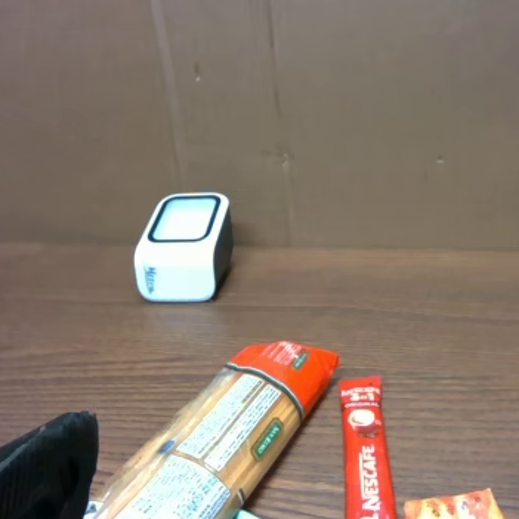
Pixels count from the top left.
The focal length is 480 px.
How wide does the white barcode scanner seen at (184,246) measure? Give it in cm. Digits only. 10.7
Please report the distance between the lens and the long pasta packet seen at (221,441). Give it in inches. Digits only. 11.4
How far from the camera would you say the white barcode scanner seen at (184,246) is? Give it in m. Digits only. 0.516
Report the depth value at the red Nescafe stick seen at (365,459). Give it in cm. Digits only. 30.8
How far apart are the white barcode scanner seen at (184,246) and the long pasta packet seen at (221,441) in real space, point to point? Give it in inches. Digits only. 10.8
